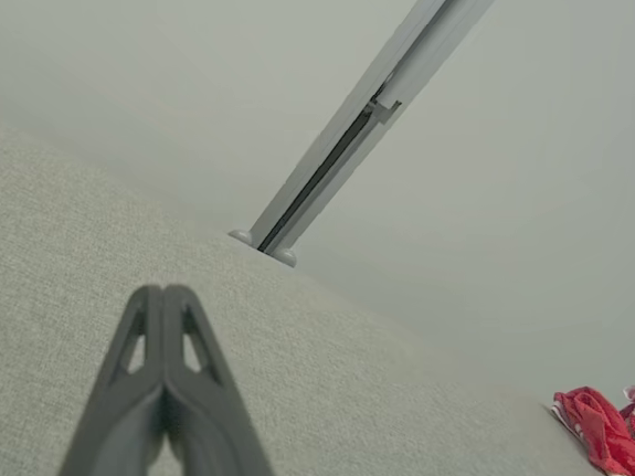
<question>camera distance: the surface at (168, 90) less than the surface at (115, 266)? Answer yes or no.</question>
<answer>No</answer>
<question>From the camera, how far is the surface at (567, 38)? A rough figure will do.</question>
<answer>That's 81 centimeters.</answer>
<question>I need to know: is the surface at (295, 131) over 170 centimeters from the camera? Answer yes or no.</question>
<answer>No</answer>
